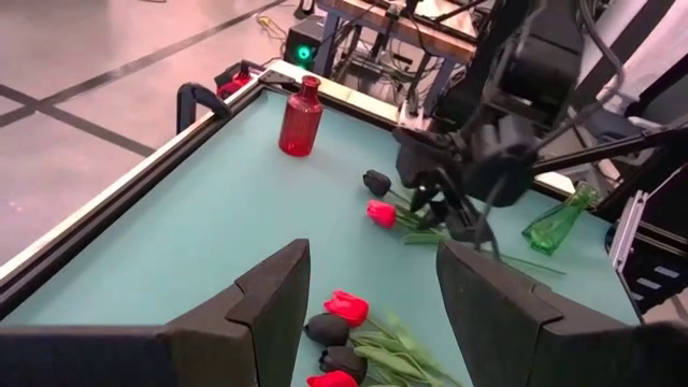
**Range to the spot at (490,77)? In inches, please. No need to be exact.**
Roughly 14 in from the viewpoint.

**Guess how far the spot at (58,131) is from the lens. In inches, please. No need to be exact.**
The depth is 66 in.

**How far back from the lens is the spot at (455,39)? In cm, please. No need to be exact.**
Maybe 159 cm.

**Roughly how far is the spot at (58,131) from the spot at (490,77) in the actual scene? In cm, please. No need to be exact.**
Estimated: 203 cm.

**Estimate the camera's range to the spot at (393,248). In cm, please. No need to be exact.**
The camera is 49 cm from the spot at (393,248).

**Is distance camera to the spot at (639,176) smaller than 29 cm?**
No

